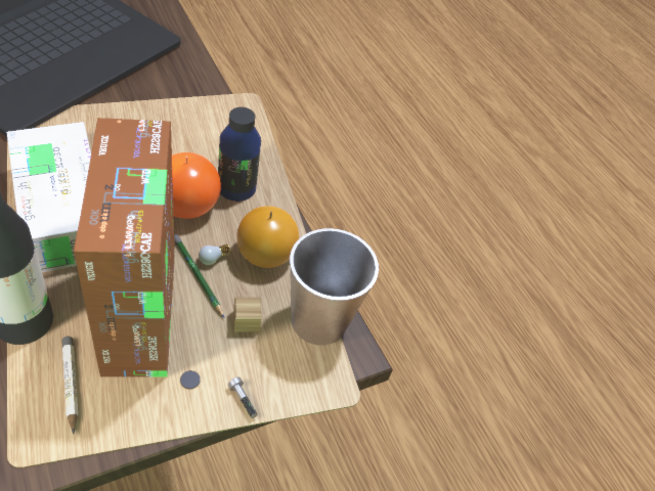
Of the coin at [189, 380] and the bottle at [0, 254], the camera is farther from the coin.
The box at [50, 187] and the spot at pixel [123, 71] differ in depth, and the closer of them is the box at [50, 187].
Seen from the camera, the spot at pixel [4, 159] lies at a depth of 846 millimetres.
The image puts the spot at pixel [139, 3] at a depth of 1099 millimetres.
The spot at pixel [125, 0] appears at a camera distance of 1098 millimetres.
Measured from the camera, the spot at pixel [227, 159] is 806 millimetres away.
